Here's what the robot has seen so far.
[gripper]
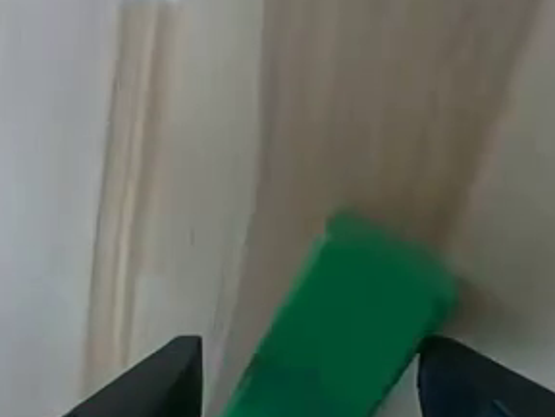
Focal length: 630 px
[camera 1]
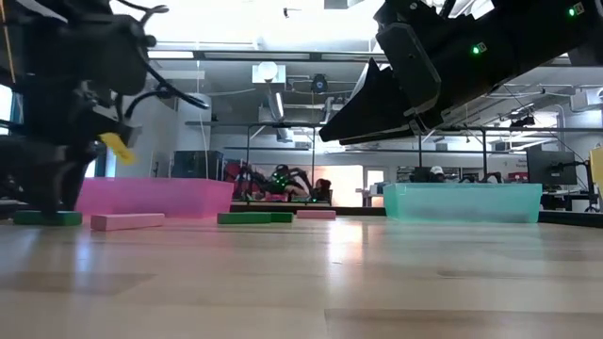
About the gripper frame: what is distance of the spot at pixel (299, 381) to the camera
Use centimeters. 11 cm.
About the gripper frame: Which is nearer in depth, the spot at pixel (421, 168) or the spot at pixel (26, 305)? The spot at pixel (421, 168).
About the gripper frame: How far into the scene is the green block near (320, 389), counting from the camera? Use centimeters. 11 cm.
